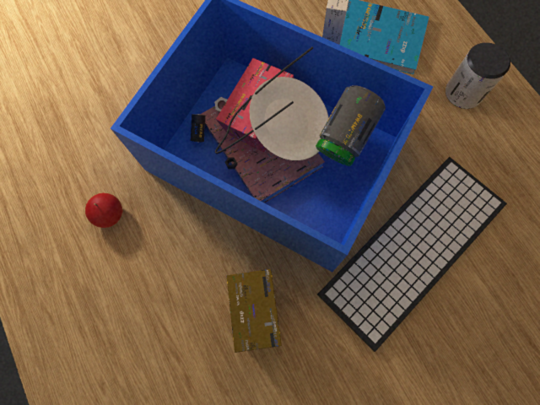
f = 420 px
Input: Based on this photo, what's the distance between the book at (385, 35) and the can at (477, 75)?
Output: Approximately 22 centimeters.
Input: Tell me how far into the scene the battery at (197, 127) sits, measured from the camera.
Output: Approximately 77 centimeters.
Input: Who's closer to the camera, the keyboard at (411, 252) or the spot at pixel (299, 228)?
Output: The spot at pixel (299, 228).
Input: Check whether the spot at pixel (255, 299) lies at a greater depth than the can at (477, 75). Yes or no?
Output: No.
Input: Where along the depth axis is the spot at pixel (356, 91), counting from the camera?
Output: Approximately 63 centimeters.
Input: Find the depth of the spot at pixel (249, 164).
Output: Approximately 76 centimeters.
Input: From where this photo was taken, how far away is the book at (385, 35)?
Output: Approximately 85 centimeters.
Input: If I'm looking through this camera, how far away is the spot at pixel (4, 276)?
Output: Approximately 74 centimeters.
